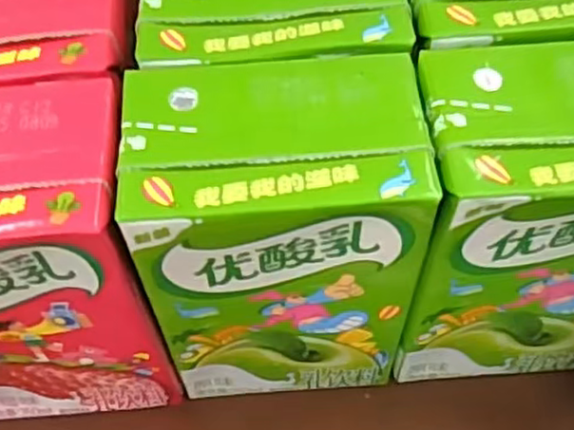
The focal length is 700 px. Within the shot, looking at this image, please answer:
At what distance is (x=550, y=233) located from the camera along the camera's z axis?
0.507 ft

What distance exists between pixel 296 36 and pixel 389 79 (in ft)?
0.079

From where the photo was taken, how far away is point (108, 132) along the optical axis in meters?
0.144

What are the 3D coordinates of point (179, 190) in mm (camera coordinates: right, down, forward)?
(-21, -5, 134)

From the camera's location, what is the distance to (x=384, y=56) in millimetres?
153

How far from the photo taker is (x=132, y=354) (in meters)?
0.182

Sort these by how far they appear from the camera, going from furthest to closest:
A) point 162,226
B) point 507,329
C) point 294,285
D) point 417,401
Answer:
point 417,401 → point 507,329 → point 294,285 → point 162,226

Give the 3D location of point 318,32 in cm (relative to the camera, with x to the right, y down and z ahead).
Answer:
(0.7, -4.1, 15.8)

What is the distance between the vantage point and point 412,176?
0.446 ft

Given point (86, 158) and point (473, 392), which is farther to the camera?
point (473, 392)

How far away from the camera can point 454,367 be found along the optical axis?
21.5 cm

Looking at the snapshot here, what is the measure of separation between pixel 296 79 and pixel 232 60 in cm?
1.6

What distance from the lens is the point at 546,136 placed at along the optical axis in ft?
0.467

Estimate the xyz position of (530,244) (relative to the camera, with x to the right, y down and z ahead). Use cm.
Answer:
(5.5, 0.7, 15.8)

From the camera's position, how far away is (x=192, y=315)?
0.556ft

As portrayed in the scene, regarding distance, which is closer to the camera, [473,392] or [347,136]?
[347,136]

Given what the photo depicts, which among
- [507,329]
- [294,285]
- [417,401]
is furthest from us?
[417,401]

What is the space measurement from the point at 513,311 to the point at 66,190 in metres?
0.121

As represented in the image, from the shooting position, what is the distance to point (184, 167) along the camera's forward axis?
0.453 feet

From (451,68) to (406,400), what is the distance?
11.4 cm

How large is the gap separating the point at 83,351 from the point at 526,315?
0.118 meters

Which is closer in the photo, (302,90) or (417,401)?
(302,90)

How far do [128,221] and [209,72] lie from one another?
4.0 centimetres
